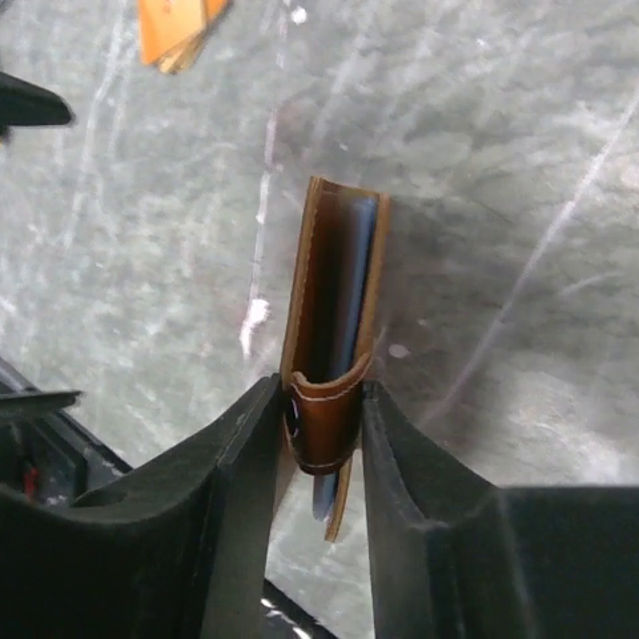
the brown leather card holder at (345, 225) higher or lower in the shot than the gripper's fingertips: Higher.
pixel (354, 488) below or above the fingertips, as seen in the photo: Below.
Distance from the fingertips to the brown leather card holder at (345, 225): 4 cm.
